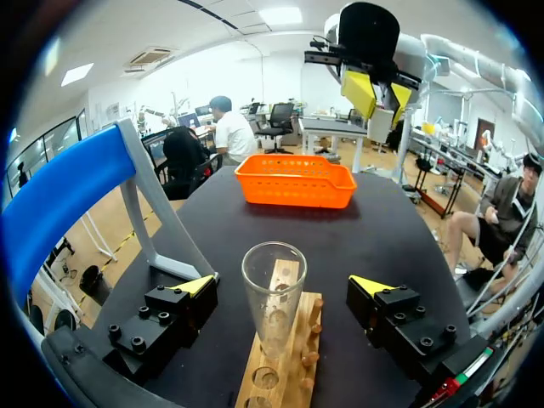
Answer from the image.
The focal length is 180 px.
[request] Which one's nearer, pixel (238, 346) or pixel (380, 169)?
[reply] pixel (238, 346)
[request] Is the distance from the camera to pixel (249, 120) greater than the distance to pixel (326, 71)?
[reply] no
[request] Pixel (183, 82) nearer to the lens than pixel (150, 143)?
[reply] no
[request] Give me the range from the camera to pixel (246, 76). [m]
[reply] 3.97 metres
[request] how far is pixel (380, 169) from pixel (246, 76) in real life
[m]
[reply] 4.35 metres
